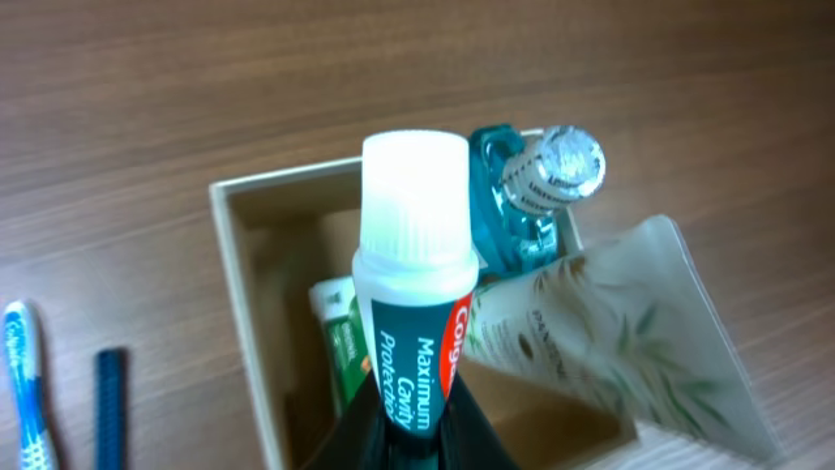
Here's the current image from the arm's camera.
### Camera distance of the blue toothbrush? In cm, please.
24.3 centimetres

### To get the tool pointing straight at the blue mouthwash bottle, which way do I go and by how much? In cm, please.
4.6 centimetres to the right and 2.4 centimetres up

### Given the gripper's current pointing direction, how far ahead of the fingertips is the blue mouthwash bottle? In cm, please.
8.4 centimetres

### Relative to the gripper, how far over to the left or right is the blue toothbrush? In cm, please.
21.8 centimetres to the left

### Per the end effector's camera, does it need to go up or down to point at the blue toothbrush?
Down

